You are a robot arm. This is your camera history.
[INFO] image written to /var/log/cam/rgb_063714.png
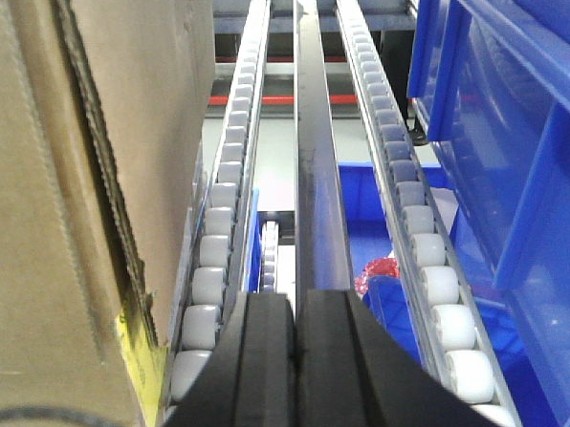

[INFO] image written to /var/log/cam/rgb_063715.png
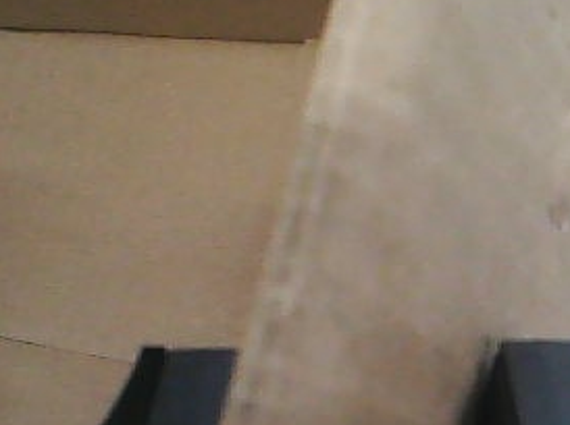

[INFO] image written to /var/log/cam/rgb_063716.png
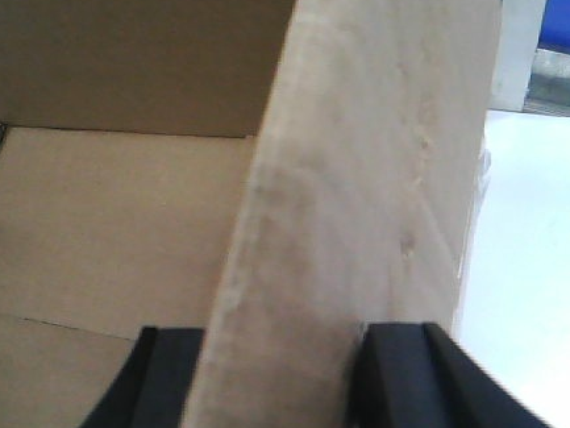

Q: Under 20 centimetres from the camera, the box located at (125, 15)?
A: no
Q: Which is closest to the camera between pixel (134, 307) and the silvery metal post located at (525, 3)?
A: pixel (134, 307)
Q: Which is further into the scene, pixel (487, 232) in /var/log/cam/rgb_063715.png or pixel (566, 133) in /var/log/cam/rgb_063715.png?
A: pixel (566, 133) in /var/log/cam/rgb_063715.png
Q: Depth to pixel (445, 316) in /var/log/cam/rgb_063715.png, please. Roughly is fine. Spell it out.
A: ten centimetres
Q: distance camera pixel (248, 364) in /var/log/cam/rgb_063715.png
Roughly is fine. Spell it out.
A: eight centimetres
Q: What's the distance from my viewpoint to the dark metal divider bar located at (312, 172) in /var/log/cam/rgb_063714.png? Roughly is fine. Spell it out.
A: forty-two centimetres
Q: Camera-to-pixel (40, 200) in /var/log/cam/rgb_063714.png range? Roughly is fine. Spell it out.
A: fourteen centimetres
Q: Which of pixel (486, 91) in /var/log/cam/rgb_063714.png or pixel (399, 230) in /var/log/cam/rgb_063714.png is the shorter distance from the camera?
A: pixel (486, 91) in /var/log/cam/rgb_063714.png
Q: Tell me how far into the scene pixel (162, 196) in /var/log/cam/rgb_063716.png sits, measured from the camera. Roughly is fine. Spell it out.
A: thirty-seven centimetres
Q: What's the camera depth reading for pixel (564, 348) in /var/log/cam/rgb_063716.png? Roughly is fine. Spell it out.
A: fifty-four centimetres
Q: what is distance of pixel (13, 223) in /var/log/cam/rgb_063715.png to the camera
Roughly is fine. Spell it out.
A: thirty-nine centimetres
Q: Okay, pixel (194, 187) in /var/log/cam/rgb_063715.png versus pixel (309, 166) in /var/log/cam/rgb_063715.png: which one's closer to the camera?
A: pixel (309, 166) in /var/log/cam/rgb_063715.png
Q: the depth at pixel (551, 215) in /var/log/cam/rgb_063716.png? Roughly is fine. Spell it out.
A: sixty-six centimetres
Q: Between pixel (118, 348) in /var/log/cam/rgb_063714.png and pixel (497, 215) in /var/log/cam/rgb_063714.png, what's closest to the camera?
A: pixel (118, 348) in /var/log/cam/rgb_063714.png
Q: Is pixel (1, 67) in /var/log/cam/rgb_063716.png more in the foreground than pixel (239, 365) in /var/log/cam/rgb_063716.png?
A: no
